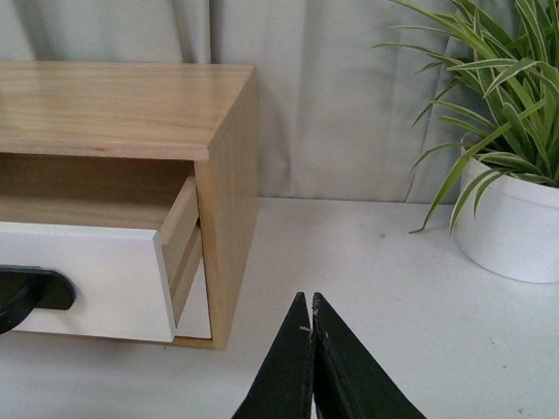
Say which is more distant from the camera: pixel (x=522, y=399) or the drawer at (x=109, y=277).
Pixel (x=522, y=399)
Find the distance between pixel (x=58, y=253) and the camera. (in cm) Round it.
22 centimetres
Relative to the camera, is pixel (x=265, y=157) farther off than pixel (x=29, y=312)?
Yes
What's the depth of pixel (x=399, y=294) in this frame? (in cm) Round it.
47 centimetres
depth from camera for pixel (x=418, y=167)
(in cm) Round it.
60 centimetres
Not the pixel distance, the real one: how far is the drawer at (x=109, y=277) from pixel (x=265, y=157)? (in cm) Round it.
41 centimetres
